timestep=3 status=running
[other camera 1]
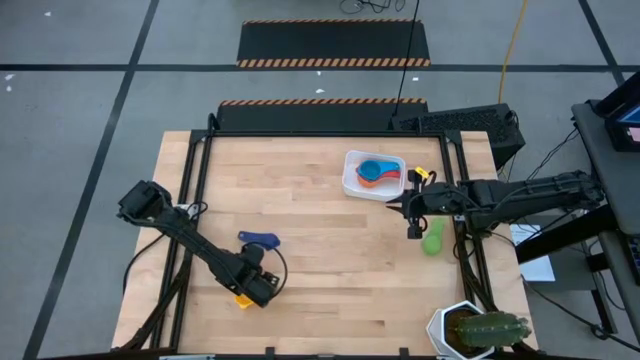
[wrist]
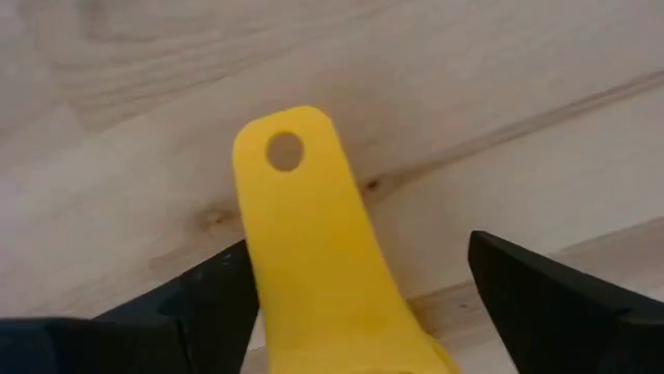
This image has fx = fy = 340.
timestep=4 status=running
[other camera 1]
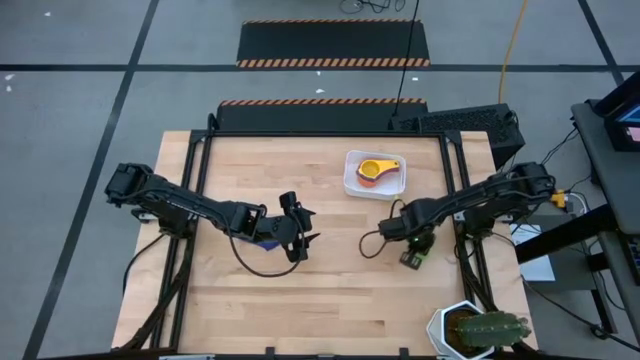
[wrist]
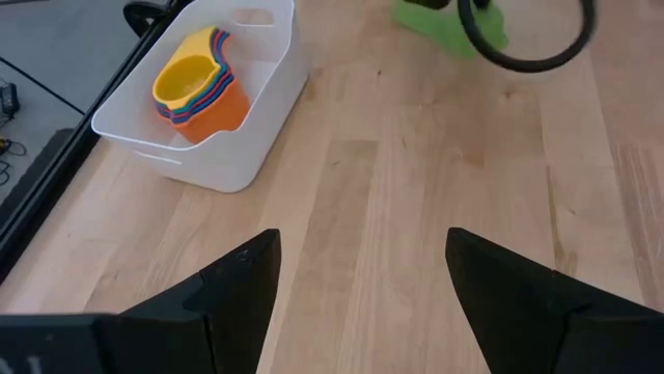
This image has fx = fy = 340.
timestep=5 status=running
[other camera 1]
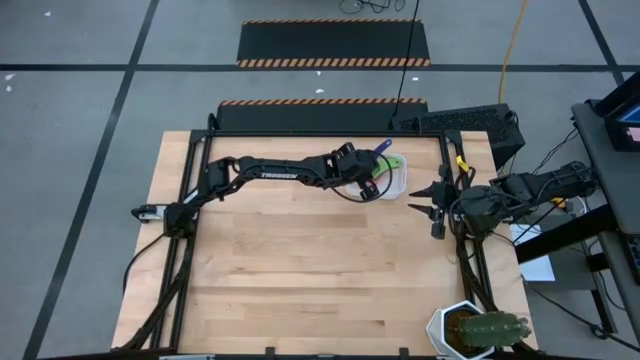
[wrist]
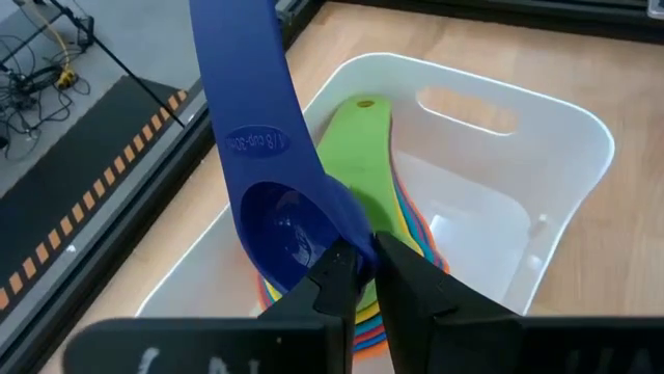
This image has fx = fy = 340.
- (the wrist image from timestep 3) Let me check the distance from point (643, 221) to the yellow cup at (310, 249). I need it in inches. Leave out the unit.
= 4.6
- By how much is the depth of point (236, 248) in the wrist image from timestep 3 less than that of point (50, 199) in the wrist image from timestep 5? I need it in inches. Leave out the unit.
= 52.7
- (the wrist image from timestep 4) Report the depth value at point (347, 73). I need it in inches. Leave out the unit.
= 14.8
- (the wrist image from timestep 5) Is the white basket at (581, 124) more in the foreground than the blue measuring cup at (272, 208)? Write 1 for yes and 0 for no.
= 0
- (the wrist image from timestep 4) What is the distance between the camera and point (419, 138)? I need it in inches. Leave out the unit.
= 12.2
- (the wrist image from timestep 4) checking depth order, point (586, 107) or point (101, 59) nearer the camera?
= point (586, 107)
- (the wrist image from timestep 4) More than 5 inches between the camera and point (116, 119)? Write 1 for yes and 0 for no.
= 1
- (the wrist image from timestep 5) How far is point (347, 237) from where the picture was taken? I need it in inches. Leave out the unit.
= 3.7
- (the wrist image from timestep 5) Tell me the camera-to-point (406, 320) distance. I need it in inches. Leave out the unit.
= 2.8
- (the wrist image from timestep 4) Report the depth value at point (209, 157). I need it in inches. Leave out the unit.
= 10.9
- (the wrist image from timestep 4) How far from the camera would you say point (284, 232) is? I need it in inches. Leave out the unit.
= 11.4
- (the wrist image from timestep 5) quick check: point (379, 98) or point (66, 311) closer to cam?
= point (379, 98)
